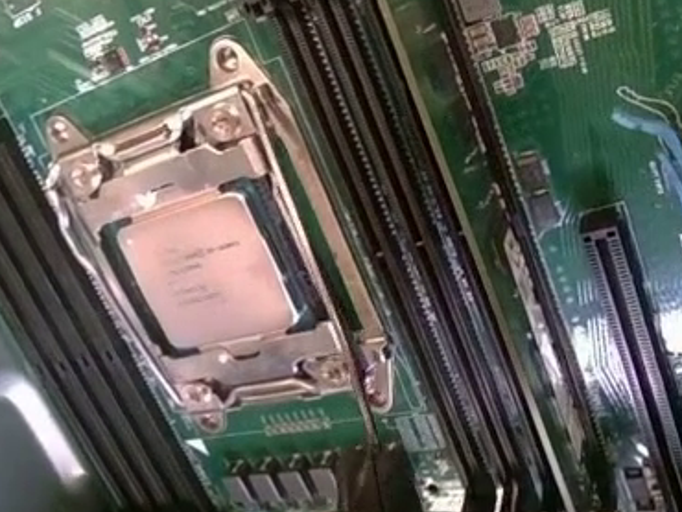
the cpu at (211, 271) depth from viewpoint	18.5 cm.
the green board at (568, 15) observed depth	14.1 cm.
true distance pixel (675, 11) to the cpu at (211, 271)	11.8 cm.
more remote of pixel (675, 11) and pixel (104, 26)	Pixel (104, 26).
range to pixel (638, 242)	15.6 cm.
